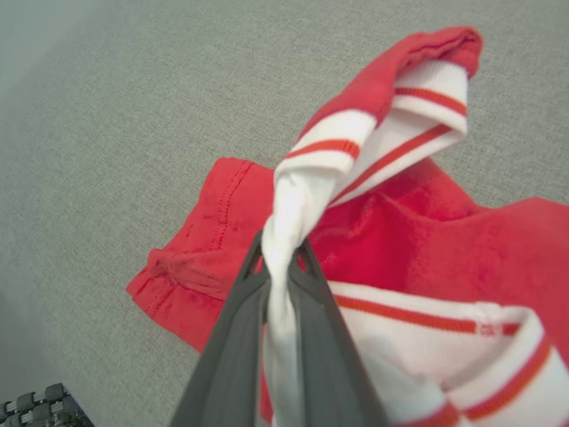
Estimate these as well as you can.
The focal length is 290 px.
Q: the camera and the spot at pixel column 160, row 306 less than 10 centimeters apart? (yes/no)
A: no
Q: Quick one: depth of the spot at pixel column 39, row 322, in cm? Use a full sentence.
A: Seen from the camera, the spot at pixel column 39, row 322 lies at a depth of 21.7 centimeters.
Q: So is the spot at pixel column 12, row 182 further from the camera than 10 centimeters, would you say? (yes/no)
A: yes
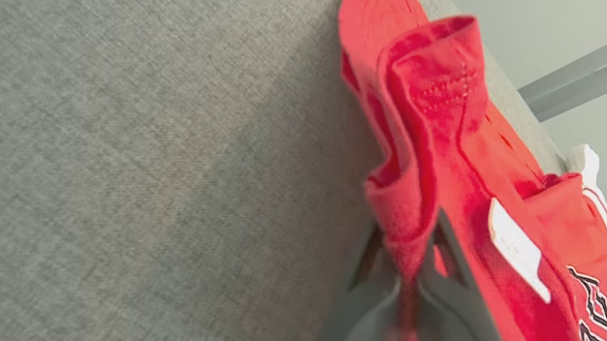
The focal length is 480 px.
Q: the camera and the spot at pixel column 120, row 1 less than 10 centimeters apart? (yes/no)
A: no
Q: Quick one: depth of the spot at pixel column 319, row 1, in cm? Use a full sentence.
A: Seen from the camera, the spot at pixel column 319, row 1 lies at a depth of 21.3 centimeters.
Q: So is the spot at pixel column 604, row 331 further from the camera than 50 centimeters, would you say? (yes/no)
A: no
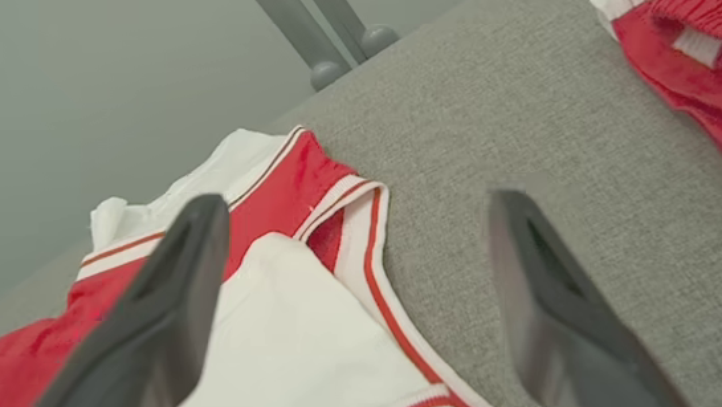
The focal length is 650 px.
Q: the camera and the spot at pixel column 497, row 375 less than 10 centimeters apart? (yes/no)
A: no
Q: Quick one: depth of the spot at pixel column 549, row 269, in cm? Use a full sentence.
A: Seen from the camera, the spot at pixel column 549, row 269 lies at a depth of 9.1 centimeters.
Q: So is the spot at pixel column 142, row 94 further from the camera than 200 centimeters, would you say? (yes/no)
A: no
